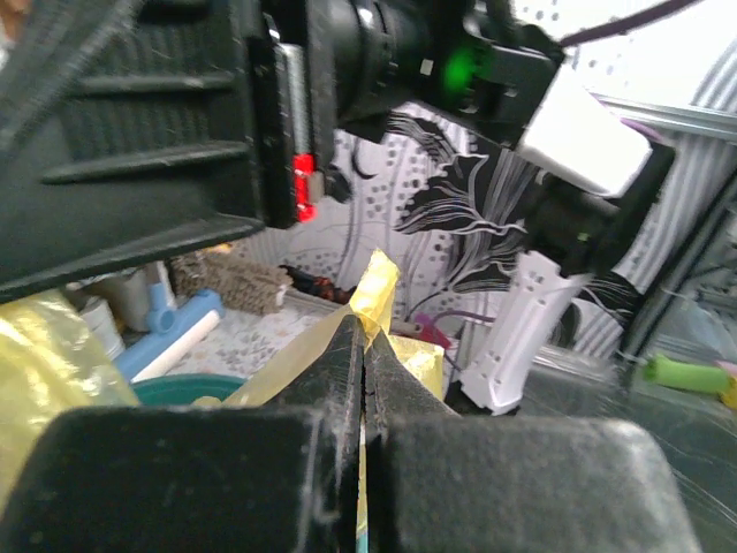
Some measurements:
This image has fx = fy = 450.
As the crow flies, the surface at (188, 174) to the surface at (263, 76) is 40 mm.
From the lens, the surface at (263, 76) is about 144 mm away.
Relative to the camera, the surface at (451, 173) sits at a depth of 755 mm.
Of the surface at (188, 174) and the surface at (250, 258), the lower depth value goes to the surface at (188, 174).
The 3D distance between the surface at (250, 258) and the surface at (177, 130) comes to 905 mm.
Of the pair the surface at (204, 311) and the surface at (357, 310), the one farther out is the surface at (204, 311).
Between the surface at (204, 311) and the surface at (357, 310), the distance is 686 mm.
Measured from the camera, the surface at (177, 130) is 131 mm away.
